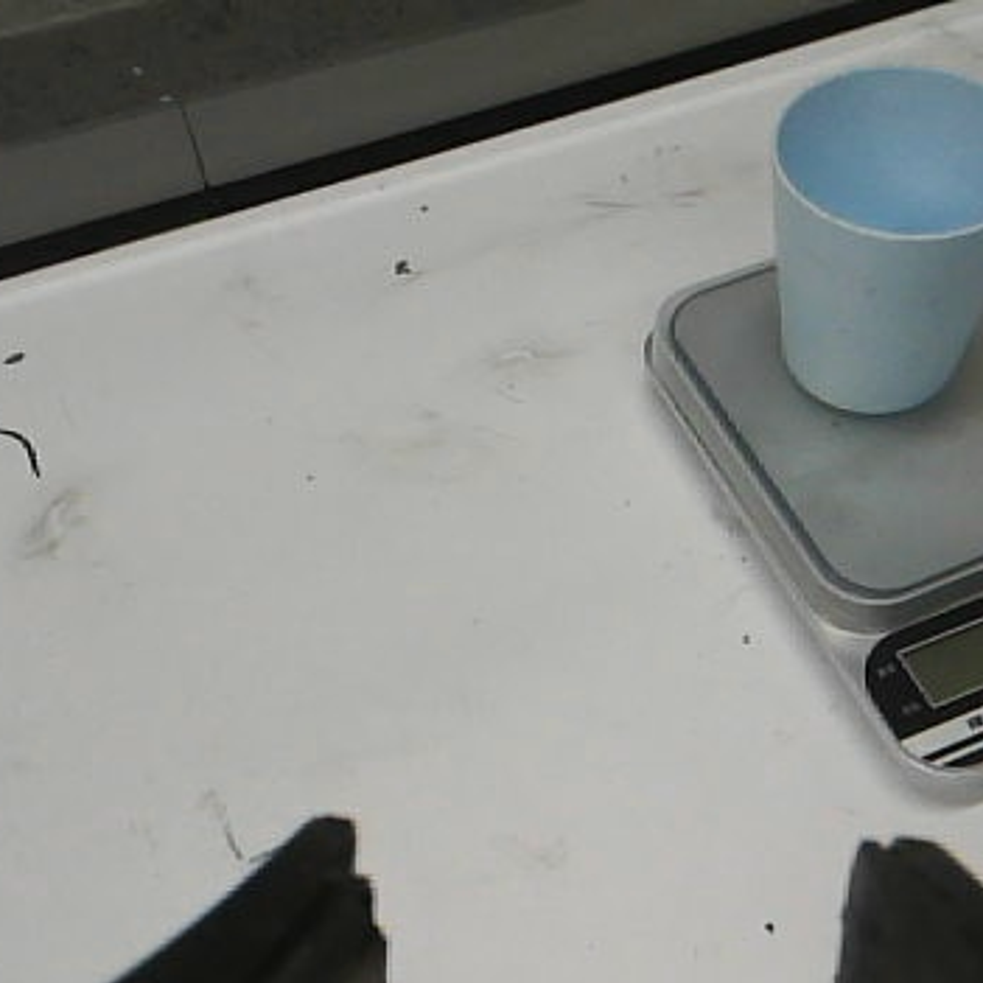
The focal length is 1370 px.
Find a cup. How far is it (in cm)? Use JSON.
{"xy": [905, 166], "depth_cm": 42.2}
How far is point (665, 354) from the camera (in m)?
0.465
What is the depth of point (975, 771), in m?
0.391
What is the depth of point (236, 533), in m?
0.464
